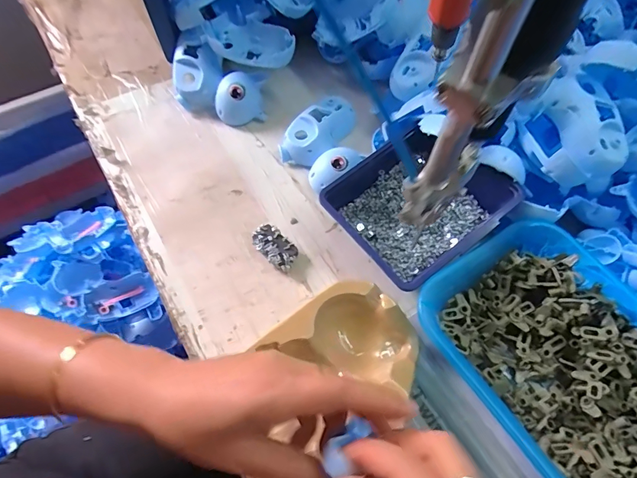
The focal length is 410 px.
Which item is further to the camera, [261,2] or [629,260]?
[261,2]

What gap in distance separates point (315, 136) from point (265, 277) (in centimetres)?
18.6

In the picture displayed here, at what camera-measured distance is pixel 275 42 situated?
0.55m

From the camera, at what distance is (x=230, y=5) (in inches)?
22.24

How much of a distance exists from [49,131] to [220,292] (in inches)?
35.40

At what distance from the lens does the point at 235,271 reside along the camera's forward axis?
446 mm

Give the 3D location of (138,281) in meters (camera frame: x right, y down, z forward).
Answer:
(-0.317, 0.075, 0.731)

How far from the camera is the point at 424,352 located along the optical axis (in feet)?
1.30

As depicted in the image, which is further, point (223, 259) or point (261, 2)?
point (261, 2)

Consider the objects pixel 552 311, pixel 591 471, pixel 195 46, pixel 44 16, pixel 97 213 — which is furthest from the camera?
pixel 97 213

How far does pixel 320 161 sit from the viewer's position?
1.620 feet

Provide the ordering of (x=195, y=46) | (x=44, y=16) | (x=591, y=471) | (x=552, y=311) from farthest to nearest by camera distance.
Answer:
(x=44, y=16) > (x=195, y=46) > (x=552, y=311) > (x=591, y=471)

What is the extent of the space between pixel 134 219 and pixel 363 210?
0.26 m

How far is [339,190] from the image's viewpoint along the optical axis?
0.44m

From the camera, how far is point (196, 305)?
0.42m

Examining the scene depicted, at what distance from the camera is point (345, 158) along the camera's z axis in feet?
1.57

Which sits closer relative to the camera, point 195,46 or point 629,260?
point 629,260

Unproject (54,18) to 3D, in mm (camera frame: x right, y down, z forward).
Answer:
(-438, -367, 700)

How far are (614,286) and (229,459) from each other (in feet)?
1.29

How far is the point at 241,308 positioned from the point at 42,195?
103.0 centimetres

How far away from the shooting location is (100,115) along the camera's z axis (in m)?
0.57

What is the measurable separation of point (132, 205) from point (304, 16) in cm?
34.5

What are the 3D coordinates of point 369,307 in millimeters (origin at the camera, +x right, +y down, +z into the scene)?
(49, 64, 379)
